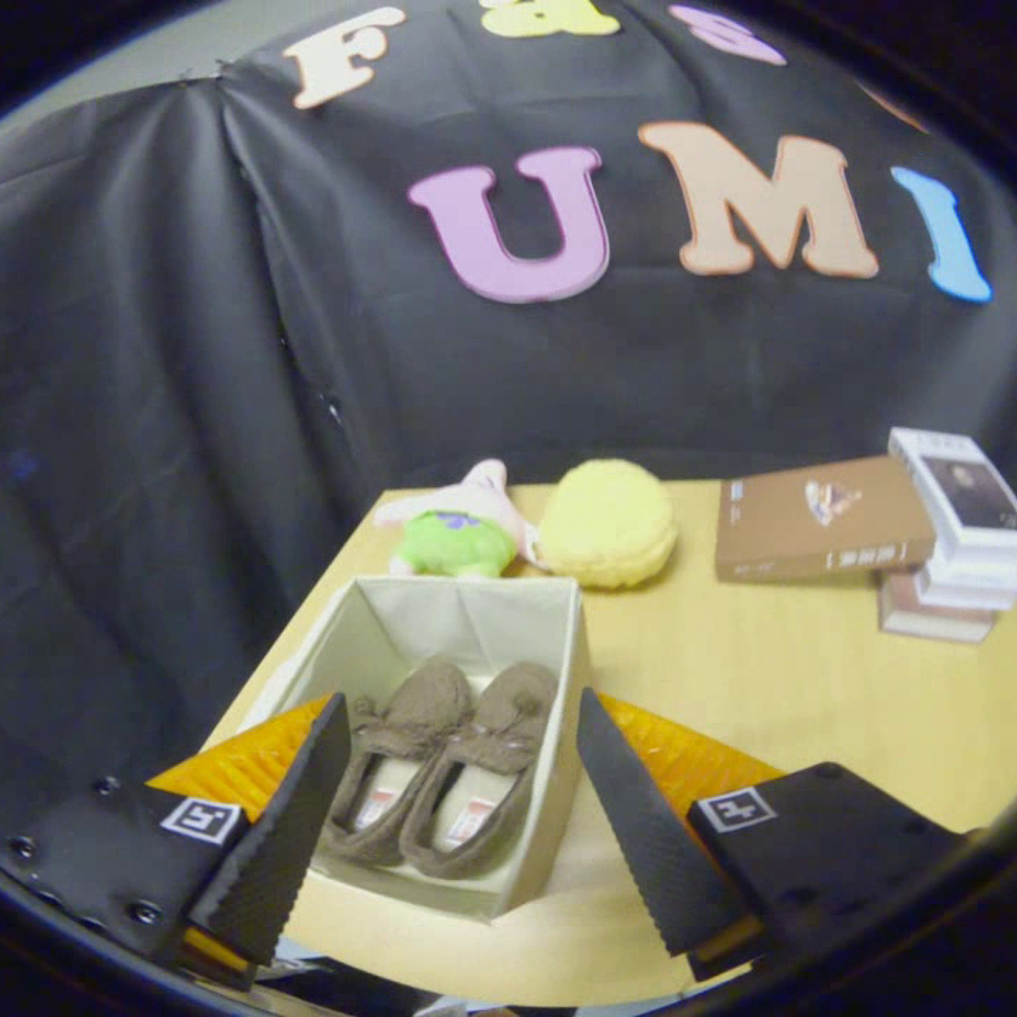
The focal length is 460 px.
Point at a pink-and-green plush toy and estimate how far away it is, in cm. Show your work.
Position in the image: (466, 531)
Edge pixels: (398, 547), (518, 511)
Apparent size = sqrt((518 - 398)^2 + (547 - 511)^2) = 125 px
Physical size ≈ 15.5 cm
Distance from the camera = focal length * physical size / apparent size = 460 * 15.5 / 125 = 57.0 cm
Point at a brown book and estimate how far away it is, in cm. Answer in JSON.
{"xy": [818, 520], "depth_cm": 41.4}
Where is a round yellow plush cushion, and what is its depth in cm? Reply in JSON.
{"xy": [610, 524], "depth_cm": 47.5}
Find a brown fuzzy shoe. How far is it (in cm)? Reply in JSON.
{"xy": [473, 800], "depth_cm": 32.6}
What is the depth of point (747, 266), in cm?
49.0
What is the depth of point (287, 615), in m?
0.92
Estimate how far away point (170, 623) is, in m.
0.68
